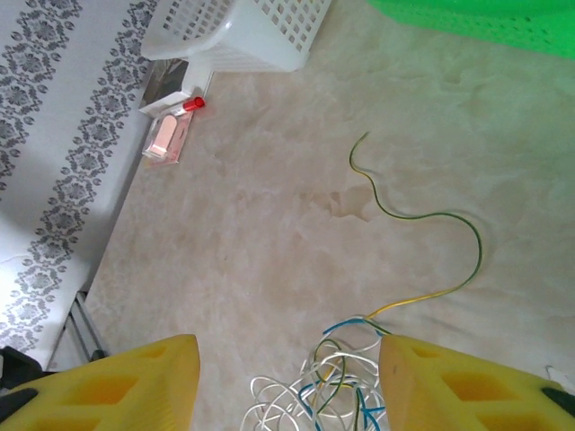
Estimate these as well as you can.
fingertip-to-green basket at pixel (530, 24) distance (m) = 0.179
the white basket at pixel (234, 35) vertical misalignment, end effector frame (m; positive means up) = +0.083
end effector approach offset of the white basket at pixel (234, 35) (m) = 0.256
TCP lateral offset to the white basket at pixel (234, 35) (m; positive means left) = +0.043
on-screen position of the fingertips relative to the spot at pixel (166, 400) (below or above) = above
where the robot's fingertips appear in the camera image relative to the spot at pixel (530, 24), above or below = below
